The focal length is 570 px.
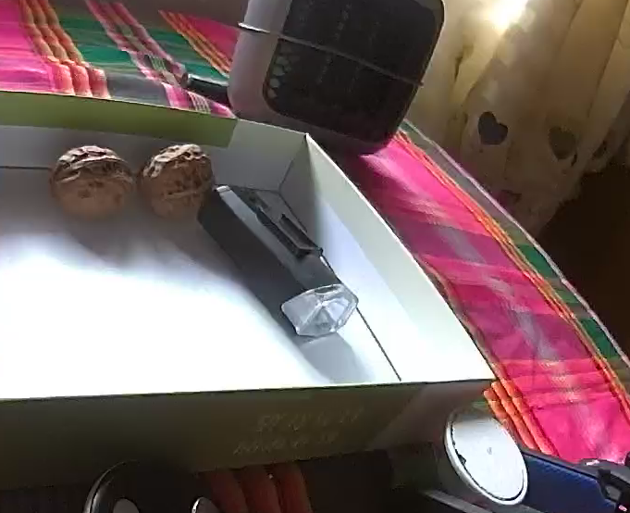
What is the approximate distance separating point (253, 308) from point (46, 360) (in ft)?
0.260

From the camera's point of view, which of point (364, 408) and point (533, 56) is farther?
point (533, 56)

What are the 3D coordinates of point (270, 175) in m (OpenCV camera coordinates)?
(-0.020, -0.039, 0.272)

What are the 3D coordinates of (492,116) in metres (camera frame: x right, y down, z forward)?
(0.269, -0.213, 0.804)

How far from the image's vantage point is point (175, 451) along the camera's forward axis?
12.2 cm

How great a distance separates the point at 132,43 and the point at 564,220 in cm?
90.1

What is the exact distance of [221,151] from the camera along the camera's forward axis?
9.87 inches

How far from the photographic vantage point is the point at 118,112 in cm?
21.5

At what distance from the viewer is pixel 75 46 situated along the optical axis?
35.8 centimetres

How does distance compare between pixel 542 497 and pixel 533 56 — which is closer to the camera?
pixel 542 497

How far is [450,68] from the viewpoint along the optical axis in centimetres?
80.0

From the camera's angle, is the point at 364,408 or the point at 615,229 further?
the point at 615,229

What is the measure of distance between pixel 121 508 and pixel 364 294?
0.149 meters

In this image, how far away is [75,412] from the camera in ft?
0.321

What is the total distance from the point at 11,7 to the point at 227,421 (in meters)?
0.426

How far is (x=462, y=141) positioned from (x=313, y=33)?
22.27 inches

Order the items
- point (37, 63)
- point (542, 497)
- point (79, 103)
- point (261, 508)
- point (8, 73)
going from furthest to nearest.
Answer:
point (37, 63)
point (8, 73)
point (79, 103)
point (542, 497)
point (261, 508)

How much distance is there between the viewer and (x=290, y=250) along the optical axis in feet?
0.662

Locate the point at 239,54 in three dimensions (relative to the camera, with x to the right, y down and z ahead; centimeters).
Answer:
(-3.8, -12.1, 32.4)

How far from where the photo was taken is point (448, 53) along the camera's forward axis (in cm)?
78.4

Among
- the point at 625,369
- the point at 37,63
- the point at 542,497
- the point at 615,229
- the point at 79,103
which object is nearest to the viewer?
the point at 542,497

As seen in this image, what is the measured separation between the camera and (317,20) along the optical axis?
31.0 cm

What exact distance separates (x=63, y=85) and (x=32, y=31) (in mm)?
116
